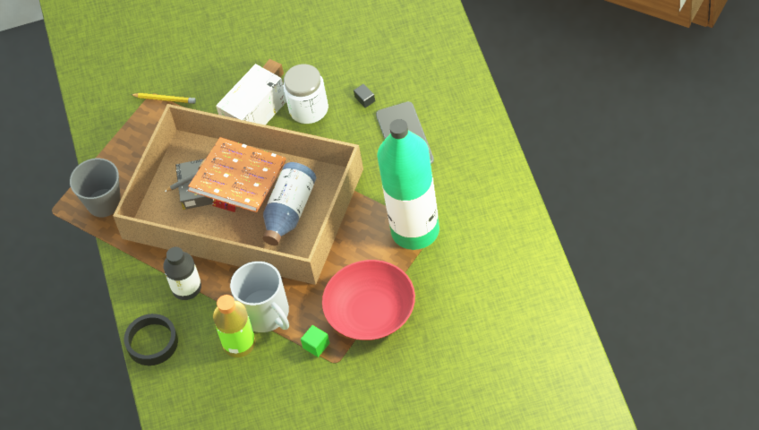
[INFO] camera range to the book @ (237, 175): 3.41 meters
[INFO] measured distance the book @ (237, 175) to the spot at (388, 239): 0.29 meters
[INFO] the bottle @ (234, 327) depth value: 3.24 meters
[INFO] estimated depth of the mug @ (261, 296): 3.38 meters
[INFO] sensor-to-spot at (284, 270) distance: 3.38 meters
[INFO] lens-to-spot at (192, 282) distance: 3.37 meters
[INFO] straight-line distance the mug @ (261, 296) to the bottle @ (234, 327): 0.15 meters
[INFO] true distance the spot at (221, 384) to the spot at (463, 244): 0.50 meters
